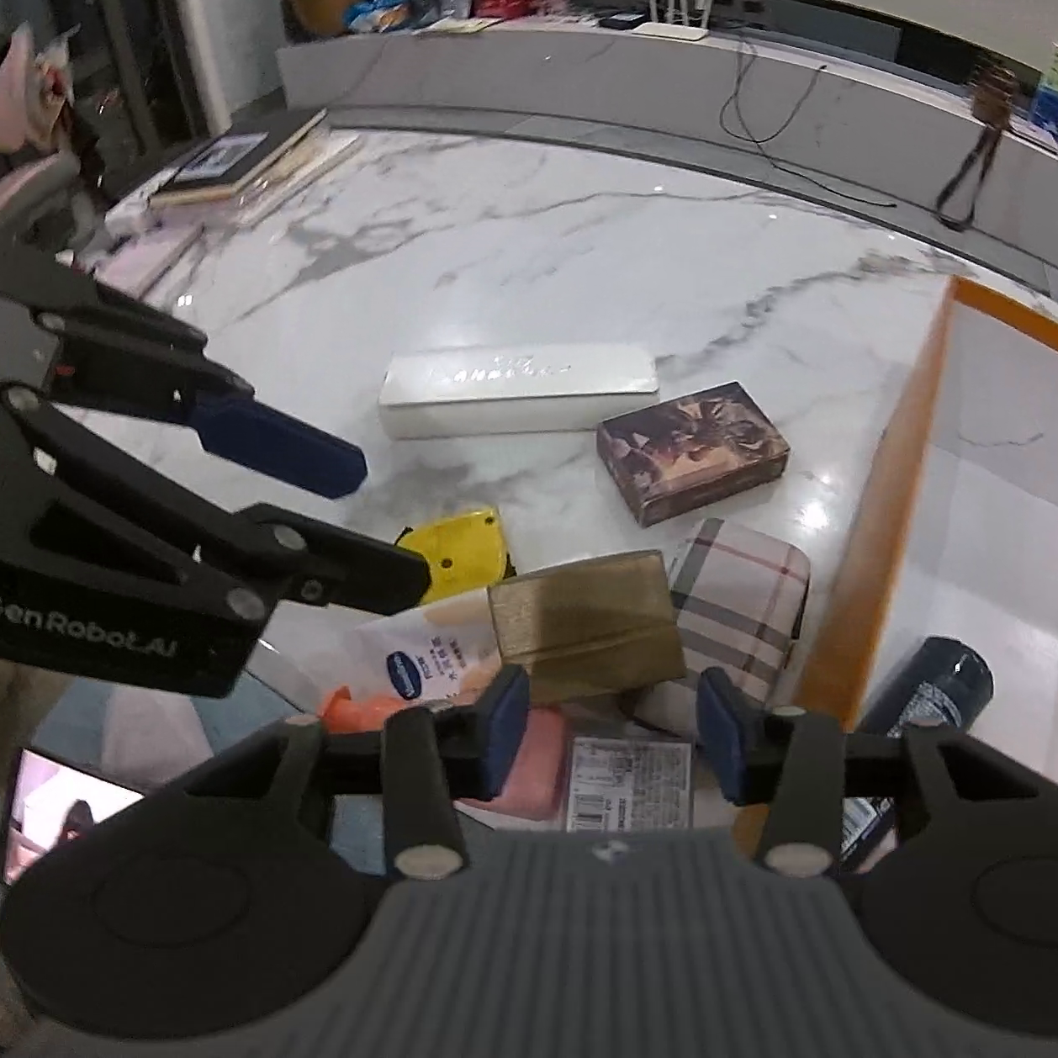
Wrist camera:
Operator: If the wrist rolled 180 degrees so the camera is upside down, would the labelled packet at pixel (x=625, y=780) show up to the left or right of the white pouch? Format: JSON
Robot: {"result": "left"}
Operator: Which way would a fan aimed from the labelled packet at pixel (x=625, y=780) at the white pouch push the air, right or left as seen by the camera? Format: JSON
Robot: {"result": "left"}
